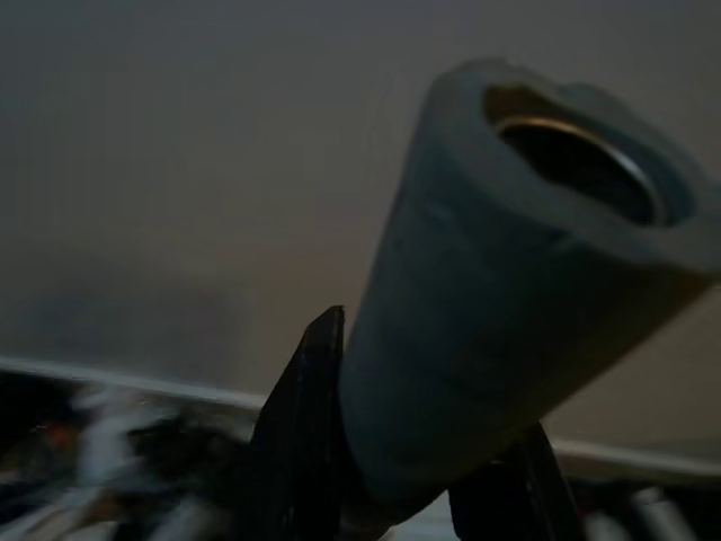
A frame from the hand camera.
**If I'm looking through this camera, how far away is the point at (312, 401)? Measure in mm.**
68 mm

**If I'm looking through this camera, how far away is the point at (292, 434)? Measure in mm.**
64 mm

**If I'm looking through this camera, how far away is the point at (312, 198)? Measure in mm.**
340 mm

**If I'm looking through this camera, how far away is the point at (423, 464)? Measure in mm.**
64 mm

